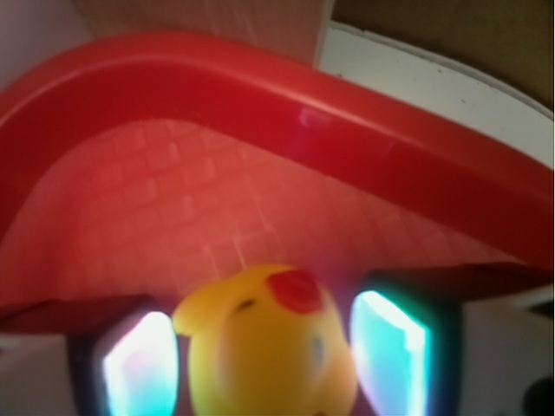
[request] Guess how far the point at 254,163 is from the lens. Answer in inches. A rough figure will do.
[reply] 3 in
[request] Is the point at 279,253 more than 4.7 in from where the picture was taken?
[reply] nope
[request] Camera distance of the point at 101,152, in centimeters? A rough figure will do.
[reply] 8 cm
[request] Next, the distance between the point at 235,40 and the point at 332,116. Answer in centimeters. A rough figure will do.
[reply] 3 cm
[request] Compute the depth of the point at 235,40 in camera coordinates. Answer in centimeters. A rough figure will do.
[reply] 7 cm
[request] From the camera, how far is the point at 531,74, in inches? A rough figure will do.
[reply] 3 in
